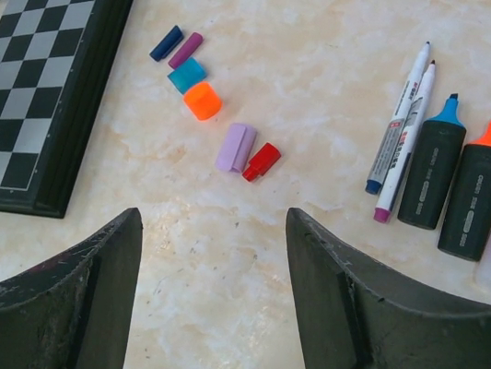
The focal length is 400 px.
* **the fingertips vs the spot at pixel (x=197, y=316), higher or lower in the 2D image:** higher
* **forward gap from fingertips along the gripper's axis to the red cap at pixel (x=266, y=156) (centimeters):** 12.6
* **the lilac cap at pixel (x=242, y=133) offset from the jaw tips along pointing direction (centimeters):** 14.6
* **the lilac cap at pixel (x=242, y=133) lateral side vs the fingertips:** right
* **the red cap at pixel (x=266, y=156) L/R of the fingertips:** right
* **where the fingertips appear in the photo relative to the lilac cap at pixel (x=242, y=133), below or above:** below
